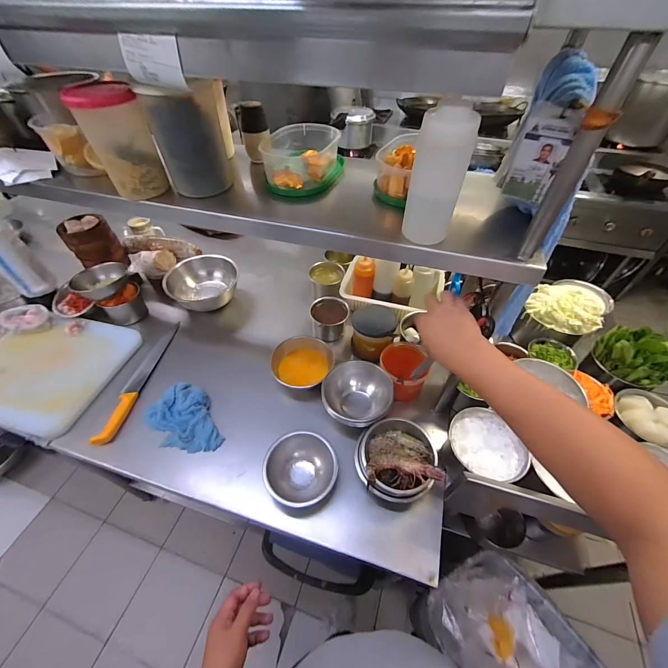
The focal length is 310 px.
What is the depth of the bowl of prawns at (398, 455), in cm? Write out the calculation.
Edges: (369, 427), (423, 495)
True span: about 19.4 cm
Span in the image = sqrt((423 - 369)^2 + (495 - 427)^2) = 87 px
Distance from the camera = focal length * true span / span in the image = 310 * 19.4 / 87 = 69.1 cm
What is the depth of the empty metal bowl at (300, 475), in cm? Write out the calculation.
Edges: (300, 431), (300, 509)
True span: about 17.2 cm
Span in the image = 509 - 431 = 78 px
Distance from the camera = focal length * true span / span in the image = 310 * 17.2 / 78 = 68.4 cm
